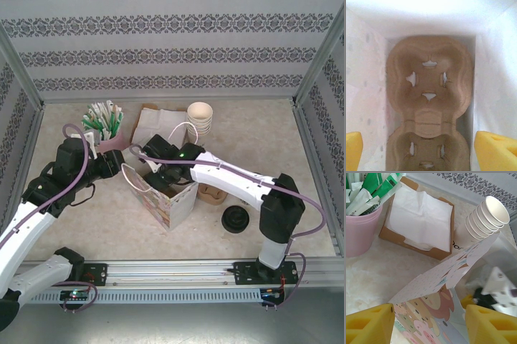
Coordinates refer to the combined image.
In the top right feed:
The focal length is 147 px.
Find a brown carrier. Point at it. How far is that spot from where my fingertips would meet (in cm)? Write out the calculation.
Where the fingertips would meet: pixel (418, 138), depth ≈ 9.3 cm
Brown carrier: pixel (429, 86), depth ≈ 22.2 cm
Ahead = object depth − fingertip depth = 22.2 − 9.3 = 12.9 cm
Right of the fingertips ≈ 1.7 cm
Down from the fingertips ≈ -3.1 cm
Distance = √(ahead² + right² + down²) = √(12.9² + 1.7² + (-3.1)²) = 13.4 cm
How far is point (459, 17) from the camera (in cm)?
13.6
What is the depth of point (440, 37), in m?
0.176
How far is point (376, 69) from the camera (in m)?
0.162
